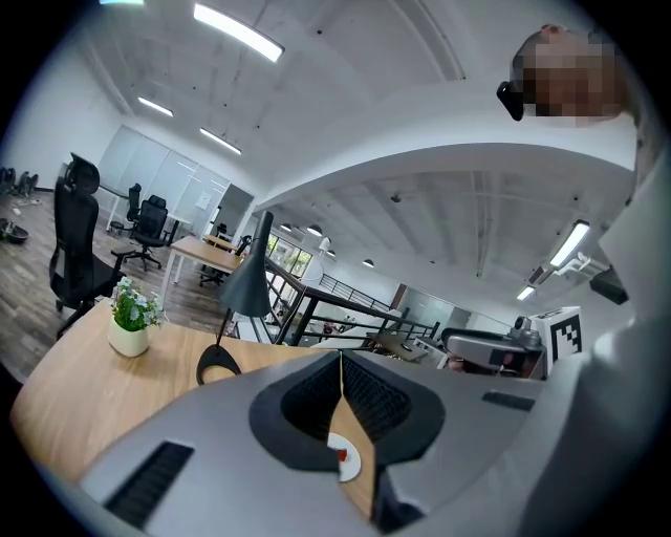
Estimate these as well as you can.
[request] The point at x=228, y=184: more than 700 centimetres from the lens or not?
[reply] no
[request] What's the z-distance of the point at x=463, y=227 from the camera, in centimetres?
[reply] Around 293.0 centimetres.
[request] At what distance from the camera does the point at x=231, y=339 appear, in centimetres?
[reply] Approximately 56.4 centimetres.
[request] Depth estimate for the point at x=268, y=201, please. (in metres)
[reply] The point at x=268, y=201 sits about 3.682 metres away.
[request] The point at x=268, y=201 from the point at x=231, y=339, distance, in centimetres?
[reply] Straight line: 395.6 centimetres.
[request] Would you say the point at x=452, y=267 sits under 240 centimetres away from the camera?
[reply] no
